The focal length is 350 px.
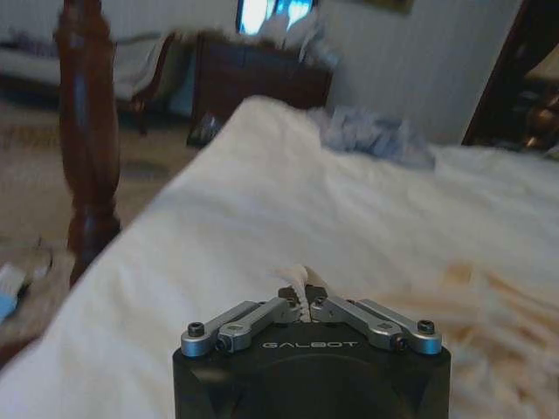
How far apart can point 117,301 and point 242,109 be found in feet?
3.85

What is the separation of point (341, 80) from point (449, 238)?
10.149ft

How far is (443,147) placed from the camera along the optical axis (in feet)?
5.49

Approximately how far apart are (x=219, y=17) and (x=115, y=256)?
131.67 inches

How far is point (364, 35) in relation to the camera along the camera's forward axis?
3.23 meters

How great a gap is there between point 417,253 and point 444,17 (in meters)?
3.46

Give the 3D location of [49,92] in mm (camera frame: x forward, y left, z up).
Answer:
(2778, 1890, 989)

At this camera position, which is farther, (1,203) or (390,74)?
(390,74)

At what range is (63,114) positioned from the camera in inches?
22.15

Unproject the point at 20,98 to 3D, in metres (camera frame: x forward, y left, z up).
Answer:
(3.155, 2.413, 1.075)

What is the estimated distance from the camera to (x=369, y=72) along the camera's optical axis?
337.2 centimetres

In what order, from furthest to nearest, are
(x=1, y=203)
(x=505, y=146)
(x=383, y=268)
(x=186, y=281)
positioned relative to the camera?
1. (x=505, y=146)
2. (x=1, y=203)
3. (x=383, y=268)
4. (x=186, y=281)

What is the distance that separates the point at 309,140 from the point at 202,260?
0.78 meters

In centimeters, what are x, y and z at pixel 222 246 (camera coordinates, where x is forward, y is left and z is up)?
(45.5, 7.8, -4.3)

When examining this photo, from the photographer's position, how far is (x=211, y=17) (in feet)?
10.37

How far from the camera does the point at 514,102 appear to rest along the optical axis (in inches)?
127.23

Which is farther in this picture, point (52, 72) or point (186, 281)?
point (52, 72)

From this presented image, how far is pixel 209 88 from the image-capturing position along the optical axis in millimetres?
2986

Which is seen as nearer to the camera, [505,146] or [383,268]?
[383,268]

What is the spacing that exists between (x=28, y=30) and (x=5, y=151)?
1929 millimetres

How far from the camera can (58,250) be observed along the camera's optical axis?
4.443 ft

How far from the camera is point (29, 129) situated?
2495 mm

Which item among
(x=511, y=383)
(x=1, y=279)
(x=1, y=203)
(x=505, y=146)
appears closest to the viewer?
(x=511, y=383)
